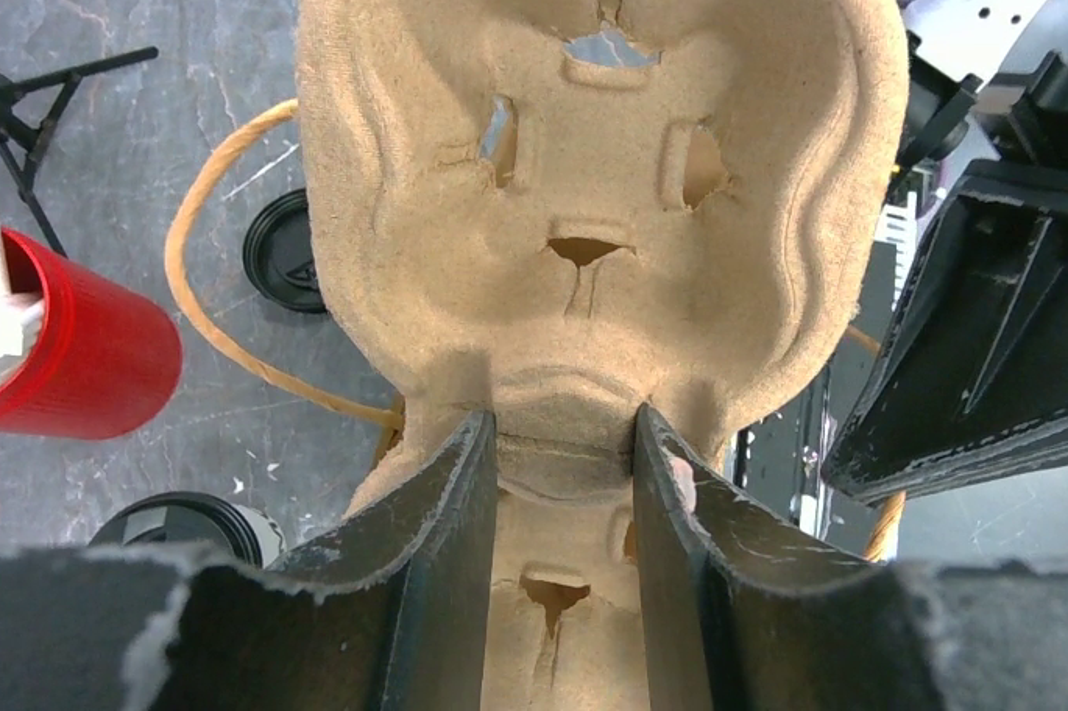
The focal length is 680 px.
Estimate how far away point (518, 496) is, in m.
0.17
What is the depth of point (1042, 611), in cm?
3.2
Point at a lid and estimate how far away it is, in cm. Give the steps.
Location: (275, 251)
Edge pixels: (270, 203), (287, 308)
Apparent span = √((287 - 270)² + (308 - 203)²) = 106 px
True span ≈ 7.7 cm
Depth = focal length × true span / apparent span = 680 × 7.7 / 106 = 49.4 cm
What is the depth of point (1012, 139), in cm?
14.6
